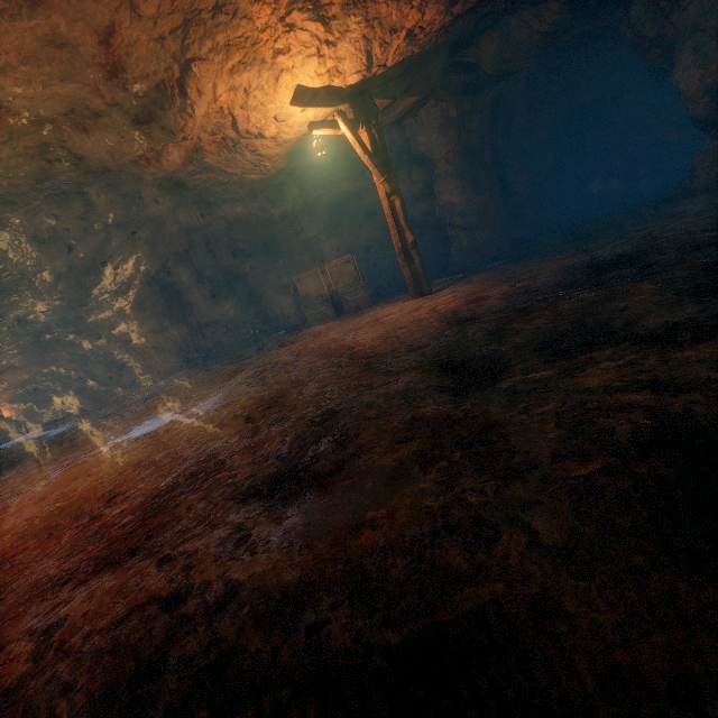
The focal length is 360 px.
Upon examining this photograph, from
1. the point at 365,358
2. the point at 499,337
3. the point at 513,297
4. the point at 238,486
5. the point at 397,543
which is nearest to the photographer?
the point at 397,543

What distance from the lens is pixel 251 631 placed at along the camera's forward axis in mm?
1201

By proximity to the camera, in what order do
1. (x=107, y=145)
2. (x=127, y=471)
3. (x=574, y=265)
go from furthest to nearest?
(x=107, y=145) → (x=574, y=265) → (x=127, y=471)

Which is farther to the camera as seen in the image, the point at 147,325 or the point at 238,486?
the point at 147,325

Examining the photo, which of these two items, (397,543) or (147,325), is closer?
(397,543)

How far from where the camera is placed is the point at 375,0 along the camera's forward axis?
5.71 m

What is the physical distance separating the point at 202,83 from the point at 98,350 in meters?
14.4

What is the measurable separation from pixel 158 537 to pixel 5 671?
0.77m

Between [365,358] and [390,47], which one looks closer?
[365,358]

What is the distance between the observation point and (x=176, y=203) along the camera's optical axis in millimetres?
11477

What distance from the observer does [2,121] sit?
18.4 feet

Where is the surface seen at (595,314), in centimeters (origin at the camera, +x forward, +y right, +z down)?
(307, 202, -38)

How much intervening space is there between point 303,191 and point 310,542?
14.2 meters

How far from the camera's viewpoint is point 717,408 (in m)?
1.54

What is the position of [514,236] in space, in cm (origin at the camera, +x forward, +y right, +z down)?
(1134, 491, -388)

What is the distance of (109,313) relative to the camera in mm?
14156

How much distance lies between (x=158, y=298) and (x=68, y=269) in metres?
2.65

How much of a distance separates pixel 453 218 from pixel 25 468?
39.5 feet

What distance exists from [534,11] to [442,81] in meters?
2.34

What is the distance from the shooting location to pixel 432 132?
1077 centimetres

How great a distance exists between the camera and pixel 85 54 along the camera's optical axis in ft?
16.5

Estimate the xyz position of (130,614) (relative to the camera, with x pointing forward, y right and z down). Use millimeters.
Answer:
(1500, -954, 1066)

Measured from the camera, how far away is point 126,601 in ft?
5.32
